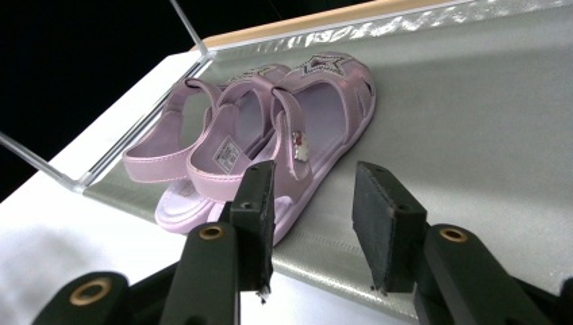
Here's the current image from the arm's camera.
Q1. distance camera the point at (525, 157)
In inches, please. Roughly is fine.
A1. 6 in

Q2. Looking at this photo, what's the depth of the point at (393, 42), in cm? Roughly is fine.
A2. 26 cm

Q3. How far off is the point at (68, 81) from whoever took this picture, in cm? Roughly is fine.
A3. 74 cm

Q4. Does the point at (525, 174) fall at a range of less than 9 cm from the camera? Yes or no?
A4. no

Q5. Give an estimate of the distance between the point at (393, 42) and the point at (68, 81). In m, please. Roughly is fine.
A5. 0.81 m

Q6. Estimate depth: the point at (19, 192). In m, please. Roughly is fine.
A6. 0.41 m

